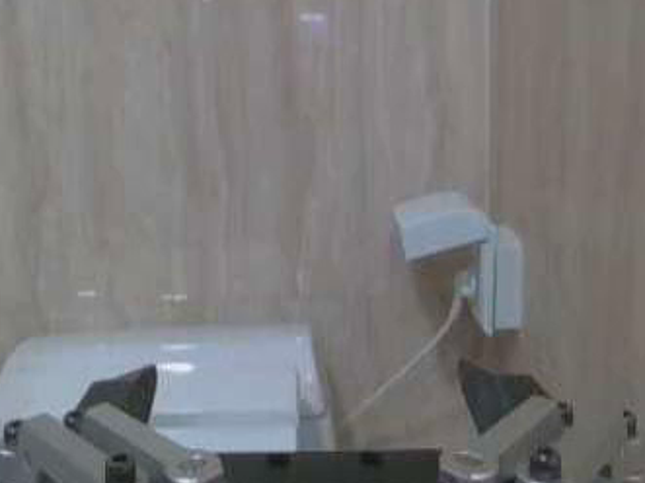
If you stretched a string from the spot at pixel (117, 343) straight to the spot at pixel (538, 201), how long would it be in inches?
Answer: About 22.2 inches
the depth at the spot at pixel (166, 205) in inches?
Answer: About 37.0 inches
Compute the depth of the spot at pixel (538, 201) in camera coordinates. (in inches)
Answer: About 30.1 inches
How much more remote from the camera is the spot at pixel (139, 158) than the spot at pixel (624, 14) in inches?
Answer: About 14.5 inches
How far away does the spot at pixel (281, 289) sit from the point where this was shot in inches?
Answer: About 38.1 inches
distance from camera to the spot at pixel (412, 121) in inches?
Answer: About 36.8 inches
